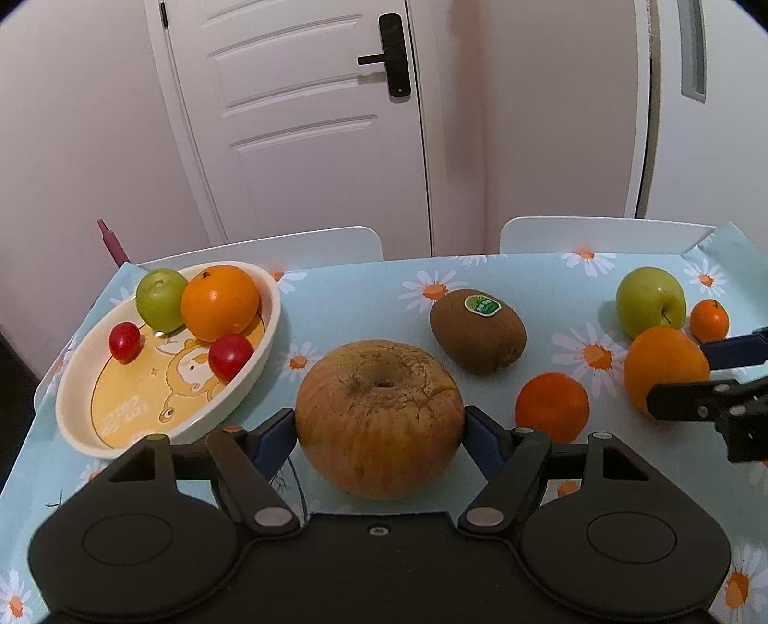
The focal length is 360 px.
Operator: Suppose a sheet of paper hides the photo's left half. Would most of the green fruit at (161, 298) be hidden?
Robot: yes
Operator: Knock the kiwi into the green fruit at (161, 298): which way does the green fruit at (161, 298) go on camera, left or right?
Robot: left
